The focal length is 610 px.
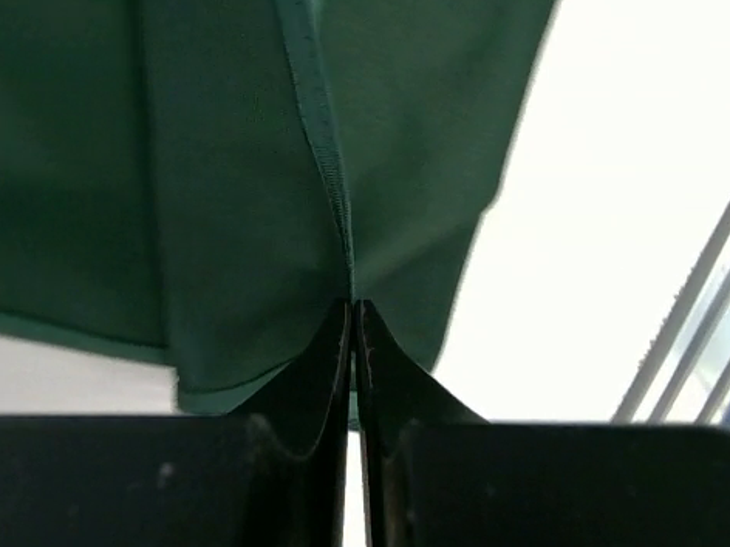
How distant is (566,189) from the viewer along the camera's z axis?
21.2cm

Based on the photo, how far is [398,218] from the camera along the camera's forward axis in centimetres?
17.9

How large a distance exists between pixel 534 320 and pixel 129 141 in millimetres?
155

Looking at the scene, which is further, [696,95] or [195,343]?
[696,95]

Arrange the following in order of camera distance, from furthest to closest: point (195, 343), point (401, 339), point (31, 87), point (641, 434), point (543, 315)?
point (543, 315) → point (401, 339) → point (195, 343) → point (31, 87) → point (641, 434)

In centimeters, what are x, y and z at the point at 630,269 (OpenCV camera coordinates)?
(10.4, -0.2, 23.7)

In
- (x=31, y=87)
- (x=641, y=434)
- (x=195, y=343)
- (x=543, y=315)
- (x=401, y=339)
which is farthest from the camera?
(x=543, y=315)

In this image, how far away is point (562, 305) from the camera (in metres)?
0.23

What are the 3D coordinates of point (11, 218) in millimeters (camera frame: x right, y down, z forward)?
(-89, -14, 151)

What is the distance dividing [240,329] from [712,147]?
0.613ft

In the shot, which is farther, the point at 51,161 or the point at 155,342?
the point at 155,342

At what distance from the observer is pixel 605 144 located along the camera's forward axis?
0.21m

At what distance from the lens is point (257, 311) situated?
16.4cm

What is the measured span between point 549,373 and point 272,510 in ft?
0.72

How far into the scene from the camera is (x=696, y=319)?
0.852 feet

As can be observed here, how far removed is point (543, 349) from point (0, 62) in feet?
0.66

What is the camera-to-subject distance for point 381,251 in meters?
0.18

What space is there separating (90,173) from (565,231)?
15.7 cm

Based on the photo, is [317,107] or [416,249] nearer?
[317,107]

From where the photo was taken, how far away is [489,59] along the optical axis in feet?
0.58

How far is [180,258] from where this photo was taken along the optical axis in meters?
0.16

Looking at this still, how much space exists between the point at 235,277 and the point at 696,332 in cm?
20.6

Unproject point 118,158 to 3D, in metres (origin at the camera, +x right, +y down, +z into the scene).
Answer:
(-0.063, -0.029, 0.153)
